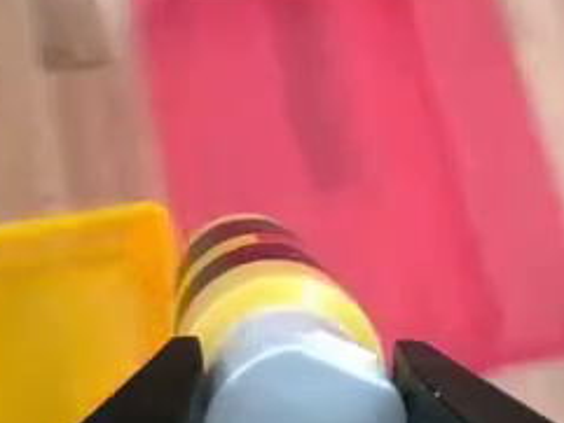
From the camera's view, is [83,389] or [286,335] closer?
[286,335]

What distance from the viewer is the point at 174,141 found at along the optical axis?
1.342 feet

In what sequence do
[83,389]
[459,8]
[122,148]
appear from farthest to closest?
1. [459,8]
2. [122,148]
3. [83,389]

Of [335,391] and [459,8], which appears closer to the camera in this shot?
[335,391]

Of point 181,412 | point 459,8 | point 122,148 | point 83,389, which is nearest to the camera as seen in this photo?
point 181,412

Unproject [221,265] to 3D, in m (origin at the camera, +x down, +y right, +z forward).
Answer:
(0.009, -0.011, 0.131)

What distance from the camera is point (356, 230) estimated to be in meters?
0.420

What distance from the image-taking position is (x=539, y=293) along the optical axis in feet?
1.317

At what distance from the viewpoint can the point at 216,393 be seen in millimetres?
91

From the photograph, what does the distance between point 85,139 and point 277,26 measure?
5.14 inches

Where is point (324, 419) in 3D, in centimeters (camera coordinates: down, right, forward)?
(2.5, 0.5, 9.2)

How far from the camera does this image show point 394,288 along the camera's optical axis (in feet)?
1.364

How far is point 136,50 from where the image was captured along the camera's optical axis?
0.419m

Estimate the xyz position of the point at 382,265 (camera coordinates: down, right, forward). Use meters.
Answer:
(0.030, 0.054, 0.418)

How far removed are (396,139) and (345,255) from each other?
0.256ft

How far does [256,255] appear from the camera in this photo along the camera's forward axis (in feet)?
0.425

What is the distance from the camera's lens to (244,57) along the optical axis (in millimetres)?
434

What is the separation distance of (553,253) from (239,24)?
211mm

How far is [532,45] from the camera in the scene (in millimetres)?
486

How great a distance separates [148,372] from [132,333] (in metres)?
0.291

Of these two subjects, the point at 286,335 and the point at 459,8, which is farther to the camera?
the point at 459,8

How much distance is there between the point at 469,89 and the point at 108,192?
0.209 meters

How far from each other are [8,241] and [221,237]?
0.657ft
